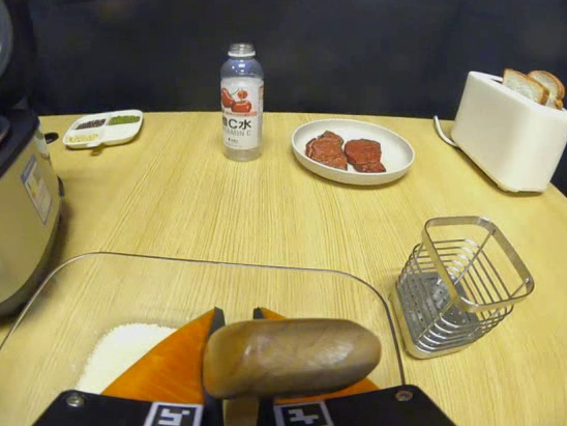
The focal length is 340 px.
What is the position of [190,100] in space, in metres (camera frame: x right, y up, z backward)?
(-0.216, 0.301, -0.721)

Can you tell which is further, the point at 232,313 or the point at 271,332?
the point at 232,313

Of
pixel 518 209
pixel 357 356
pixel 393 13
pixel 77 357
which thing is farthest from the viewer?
pixel 393 13

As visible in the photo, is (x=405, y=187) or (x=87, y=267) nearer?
(x=87, y=267)

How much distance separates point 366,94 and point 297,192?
436 mm

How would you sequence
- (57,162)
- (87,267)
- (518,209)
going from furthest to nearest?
(57,162) > (518,209) > (87,267)

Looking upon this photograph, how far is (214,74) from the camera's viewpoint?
2.232ft

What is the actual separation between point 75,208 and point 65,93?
0.520 m

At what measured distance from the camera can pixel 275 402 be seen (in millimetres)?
82

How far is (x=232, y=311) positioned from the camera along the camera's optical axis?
285 millimetres

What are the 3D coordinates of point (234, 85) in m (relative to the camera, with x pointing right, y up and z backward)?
(-0.067, 0.204, -0.436)

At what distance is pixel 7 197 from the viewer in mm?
201

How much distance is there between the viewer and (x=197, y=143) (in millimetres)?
569

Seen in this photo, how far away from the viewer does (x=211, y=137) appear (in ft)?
1.945

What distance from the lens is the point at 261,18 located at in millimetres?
594

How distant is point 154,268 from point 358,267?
210 mm

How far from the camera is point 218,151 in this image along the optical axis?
544mm

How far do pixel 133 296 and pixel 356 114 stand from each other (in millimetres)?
685

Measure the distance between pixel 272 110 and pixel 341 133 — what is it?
23.1cm

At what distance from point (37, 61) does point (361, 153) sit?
2.676 ft

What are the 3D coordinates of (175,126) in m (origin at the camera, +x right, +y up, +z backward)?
(-0.220, 0.197, -0.632)

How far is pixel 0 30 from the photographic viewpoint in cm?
19.2

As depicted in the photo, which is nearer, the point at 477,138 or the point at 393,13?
the point at 477,138
